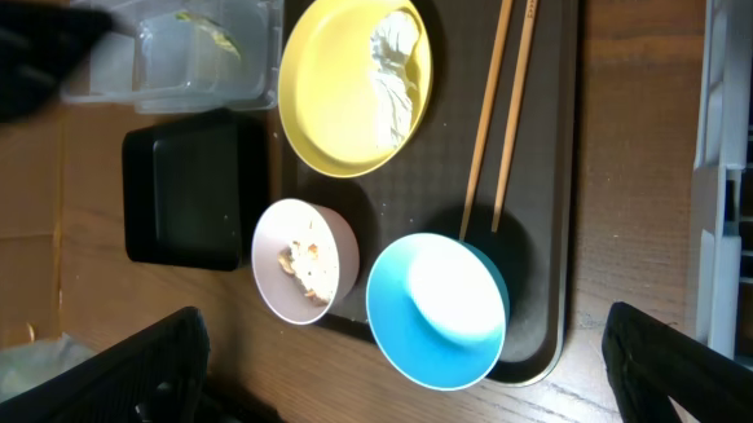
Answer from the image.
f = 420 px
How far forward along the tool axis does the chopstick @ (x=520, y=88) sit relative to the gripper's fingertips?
Still 9.9 inches.
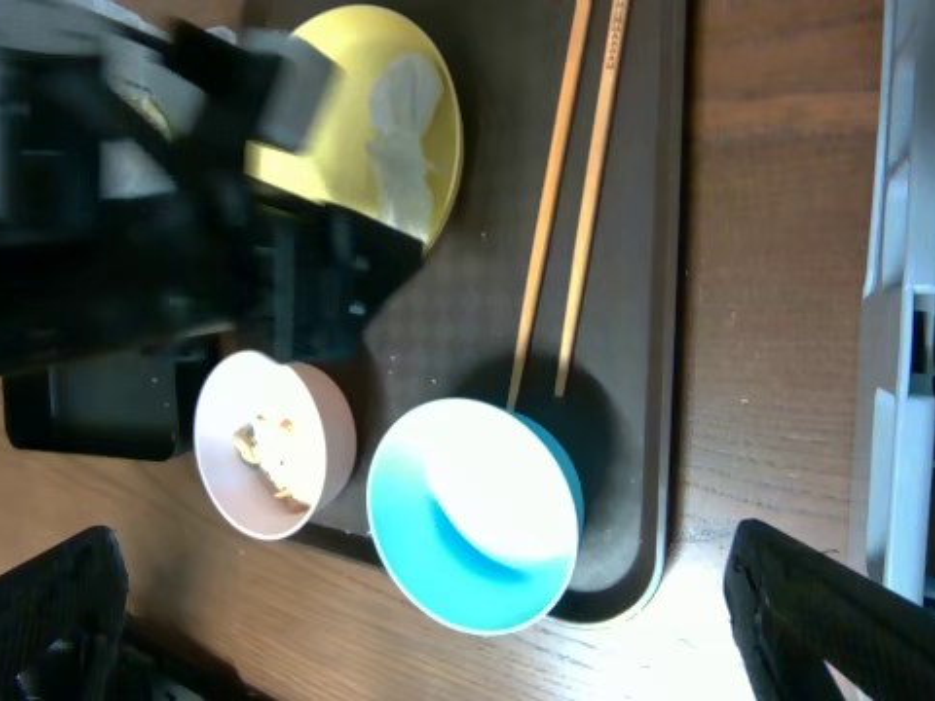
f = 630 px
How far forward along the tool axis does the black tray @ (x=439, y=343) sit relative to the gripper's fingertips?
Still 10.6 inches.
